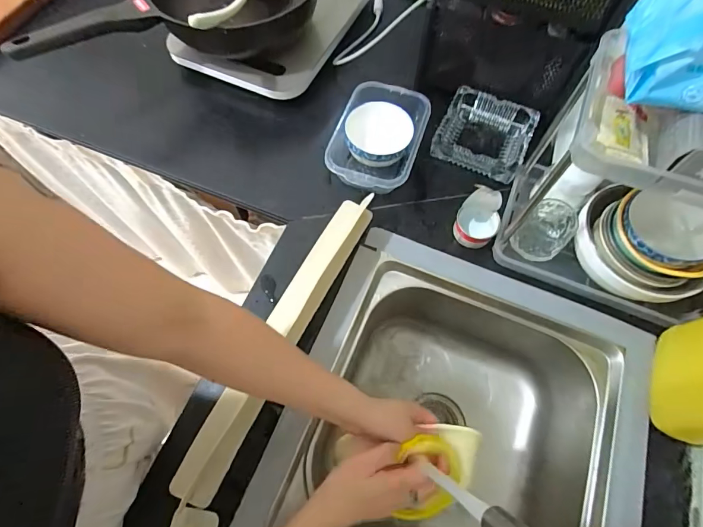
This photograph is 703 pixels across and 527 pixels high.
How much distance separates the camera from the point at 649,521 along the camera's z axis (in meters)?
0.445

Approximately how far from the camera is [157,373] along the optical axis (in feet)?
1.815

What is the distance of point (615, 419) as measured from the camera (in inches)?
19.98

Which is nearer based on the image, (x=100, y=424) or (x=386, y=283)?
(x=100, y=424)

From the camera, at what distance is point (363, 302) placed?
0.576 meters

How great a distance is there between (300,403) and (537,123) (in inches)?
23.18

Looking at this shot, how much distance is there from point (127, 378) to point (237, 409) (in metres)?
0.137

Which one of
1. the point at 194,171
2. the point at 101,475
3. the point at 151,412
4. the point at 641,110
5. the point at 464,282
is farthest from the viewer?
the point at 194,171

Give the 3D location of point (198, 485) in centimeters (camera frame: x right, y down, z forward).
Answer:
(-18.5, 26.8, 46.3)

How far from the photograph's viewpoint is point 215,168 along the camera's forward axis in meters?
0.775

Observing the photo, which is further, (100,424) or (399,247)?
(399,247)

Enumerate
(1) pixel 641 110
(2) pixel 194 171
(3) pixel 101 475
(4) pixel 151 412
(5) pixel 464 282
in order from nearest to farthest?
(3) pixel 101 475, (1) pixel 641 110, (4) pixel 151 412, (5) pixel 464 282, (2) pixel 194 171

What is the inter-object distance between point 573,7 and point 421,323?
52.0 cm

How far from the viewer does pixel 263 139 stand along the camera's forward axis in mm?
745

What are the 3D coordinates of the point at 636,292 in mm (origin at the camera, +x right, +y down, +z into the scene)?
(387, 39, 520)

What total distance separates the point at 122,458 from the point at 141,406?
7.0 centimetres

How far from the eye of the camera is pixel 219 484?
0.466m

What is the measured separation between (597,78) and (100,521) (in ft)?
2.286

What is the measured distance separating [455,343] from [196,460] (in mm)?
459

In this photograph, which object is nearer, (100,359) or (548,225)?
(100,359)

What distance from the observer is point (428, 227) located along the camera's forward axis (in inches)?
24.30

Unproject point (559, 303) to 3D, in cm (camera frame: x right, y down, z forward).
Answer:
(30.6, 5.9, 56.2)

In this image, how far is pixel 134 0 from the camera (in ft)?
1.953
